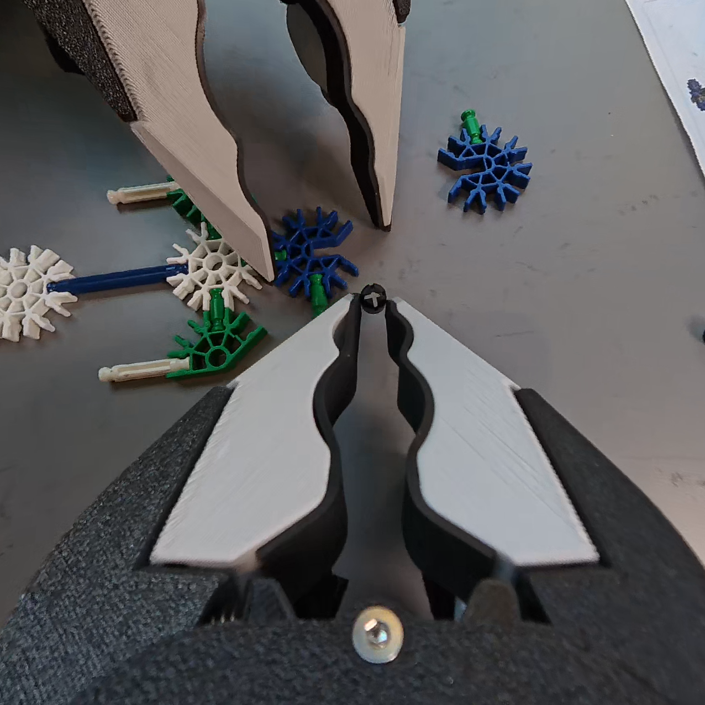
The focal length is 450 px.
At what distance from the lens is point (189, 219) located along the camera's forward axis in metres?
0.184

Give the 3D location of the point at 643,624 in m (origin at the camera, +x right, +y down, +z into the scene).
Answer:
(0.037, 0.035, 0.055)

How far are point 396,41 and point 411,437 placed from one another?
0.126 m

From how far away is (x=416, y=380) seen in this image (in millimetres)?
100

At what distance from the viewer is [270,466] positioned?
79 millimetres

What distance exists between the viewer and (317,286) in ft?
0.553

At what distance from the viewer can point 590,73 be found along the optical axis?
0.188 metres

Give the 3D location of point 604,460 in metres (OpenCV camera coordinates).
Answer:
(0.045, 0.019, 0.077)

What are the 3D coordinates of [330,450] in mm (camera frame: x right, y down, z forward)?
(-4, 18, 82)

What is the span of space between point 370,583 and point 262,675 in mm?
105

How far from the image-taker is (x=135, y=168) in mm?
196

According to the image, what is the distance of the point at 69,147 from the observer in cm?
20.2

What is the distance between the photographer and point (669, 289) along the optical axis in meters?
0.160

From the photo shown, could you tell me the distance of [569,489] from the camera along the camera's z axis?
72 mm
